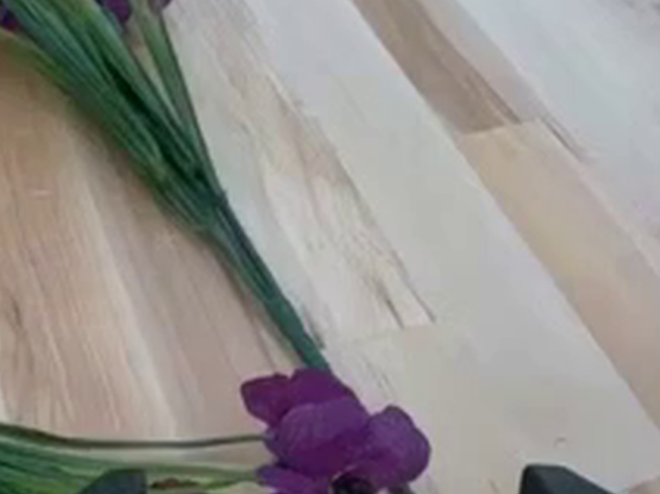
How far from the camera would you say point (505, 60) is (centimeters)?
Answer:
It's 41.7 cm away.
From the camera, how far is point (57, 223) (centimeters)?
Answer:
32.9 cm from the camera.
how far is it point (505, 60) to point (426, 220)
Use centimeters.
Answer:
The distance is about 10.2 cm.
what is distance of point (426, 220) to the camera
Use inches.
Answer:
Estimated at 13.6 in.
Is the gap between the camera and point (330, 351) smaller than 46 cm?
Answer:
yes
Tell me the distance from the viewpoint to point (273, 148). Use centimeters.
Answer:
Roughly 36.6 cm.
